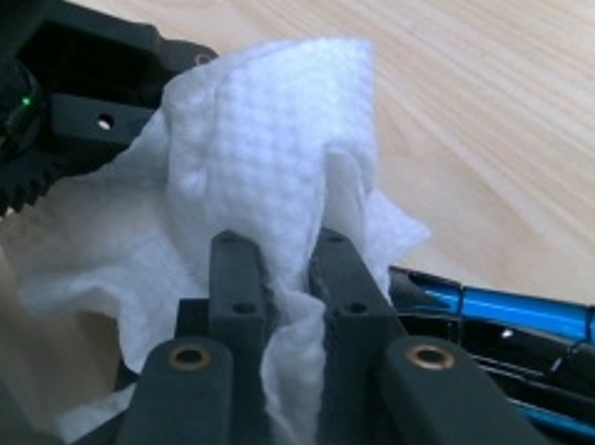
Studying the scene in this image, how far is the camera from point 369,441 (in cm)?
7.6

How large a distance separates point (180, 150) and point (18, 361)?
9.7 cm

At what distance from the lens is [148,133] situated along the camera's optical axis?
9.4cm

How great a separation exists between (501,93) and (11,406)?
178 mm

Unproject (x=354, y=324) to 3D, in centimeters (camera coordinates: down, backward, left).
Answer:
(1.4, -7.3, -0.7)

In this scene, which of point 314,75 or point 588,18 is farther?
point 588,18

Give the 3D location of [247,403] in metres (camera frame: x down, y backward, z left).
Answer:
(0.025, -0.073, 0.007)

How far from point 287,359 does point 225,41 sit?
184mm

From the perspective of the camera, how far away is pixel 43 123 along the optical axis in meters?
0.098

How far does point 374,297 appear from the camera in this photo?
7.7cm

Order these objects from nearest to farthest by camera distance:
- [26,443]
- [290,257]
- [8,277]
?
[26,443], [290,257], [8,277]

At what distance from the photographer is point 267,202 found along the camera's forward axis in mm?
82

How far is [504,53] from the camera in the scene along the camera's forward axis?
208mm

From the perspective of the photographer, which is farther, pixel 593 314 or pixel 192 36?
pixel 192 36

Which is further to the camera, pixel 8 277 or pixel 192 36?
pixel 192 36

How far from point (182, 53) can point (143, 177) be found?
0.127 ft

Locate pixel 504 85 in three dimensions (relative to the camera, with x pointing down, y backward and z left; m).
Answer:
(-0.047, -0.197, -0.070)

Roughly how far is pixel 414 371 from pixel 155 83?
87 mm

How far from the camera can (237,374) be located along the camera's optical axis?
0.072 metres

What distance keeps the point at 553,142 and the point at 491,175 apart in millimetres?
24

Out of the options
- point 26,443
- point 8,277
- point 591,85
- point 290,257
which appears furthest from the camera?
point 591,85

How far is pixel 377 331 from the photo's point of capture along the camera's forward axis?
0.073 metres

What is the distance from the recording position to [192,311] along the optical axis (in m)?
0.079
